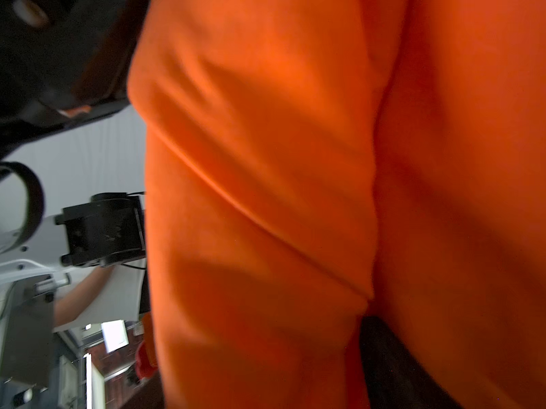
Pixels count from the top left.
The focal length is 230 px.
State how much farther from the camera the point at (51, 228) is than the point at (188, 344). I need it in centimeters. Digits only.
19.6
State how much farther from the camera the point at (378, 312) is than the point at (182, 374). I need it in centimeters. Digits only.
2.5
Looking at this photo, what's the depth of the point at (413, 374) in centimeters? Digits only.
6.5
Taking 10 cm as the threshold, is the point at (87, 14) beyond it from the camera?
No.
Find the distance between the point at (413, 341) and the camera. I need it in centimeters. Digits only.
7.9
